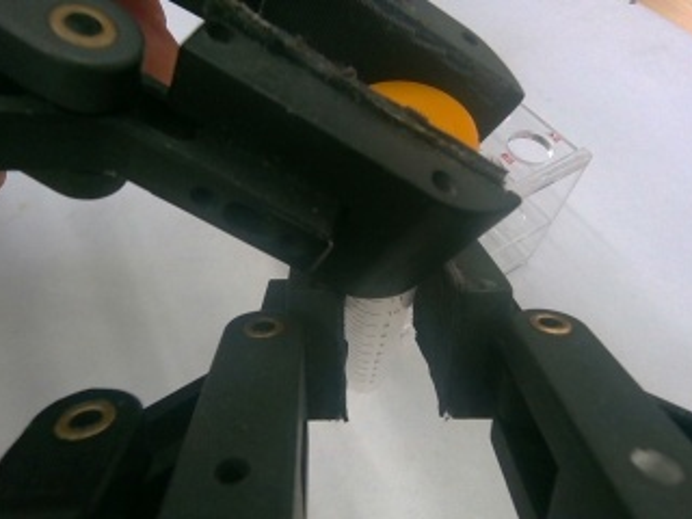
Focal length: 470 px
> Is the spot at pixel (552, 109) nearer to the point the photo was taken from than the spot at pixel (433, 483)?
no
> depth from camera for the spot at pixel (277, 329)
7.3 cm
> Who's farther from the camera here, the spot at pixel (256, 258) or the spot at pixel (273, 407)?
the spot at pixel (256, 258)
